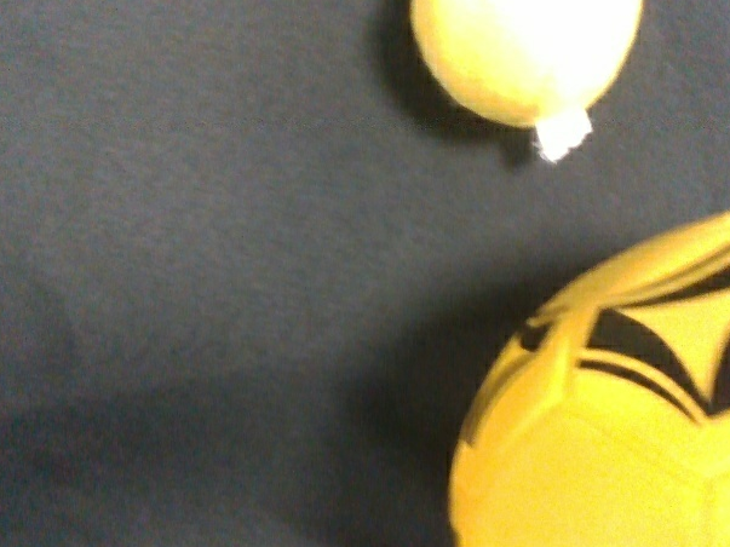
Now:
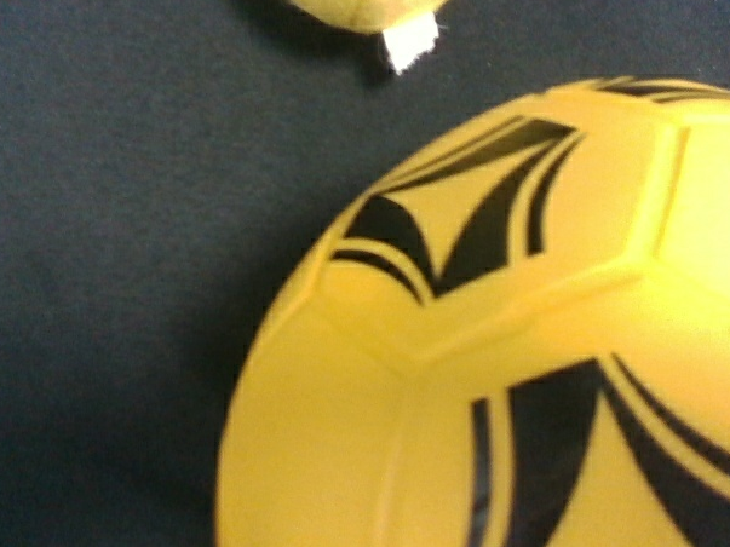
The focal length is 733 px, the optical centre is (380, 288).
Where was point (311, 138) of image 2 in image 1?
[459, 214]
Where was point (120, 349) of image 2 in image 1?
[287, 405]
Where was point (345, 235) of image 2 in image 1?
[586, 345]
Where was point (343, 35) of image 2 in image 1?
[488, 121]
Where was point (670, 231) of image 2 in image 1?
out of view
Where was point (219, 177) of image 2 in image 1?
[376, 249]
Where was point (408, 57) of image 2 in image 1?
[560, 151]
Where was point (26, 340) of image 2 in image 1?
[202, 398]
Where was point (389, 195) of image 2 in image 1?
[622, 310]
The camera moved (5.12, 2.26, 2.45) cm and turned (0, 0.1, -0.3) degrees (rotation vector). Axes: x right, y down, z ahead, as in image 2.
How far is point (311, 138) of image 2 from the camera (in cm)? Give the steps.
Same point in image 1: (459, 214)
Lens distortion: small
With the camera's turn undone = (459, 214) rotated by (0, -0.1, 0.3) degrees = (458, 214)
Shift in x = 458 - 311 = 147 px
Pixels from centre = 458 - 380 = 78 px
Depth = (focal length * move right - pixels from centre * move ahead) / shift = (733 * 5.12 - 78 * 2.45) / 147 = (3752.96 - 191.1) / 147 = 3561.86 / 147 = 24.2 cm
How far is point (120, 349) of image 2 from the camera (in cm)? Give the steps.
Same point in image 1: (287, 405)
Lens distortion: small
With the camera's turn undone = (287, 405) rotated by (0, -0.1, 0.3) degrees = (285, 405)
Shift in x = 285 - 120 = 165 px
Pixels from centre = 285 - 380 = -95 px
Depth = (focal length * move right - pixels from centre * move ahead) / shift = (733 * 5.12 - (-95) * 2.45) / 165 = (3752.96 - (-232.75)) / 165 = 3985.71 / 165 = 24.2 cm
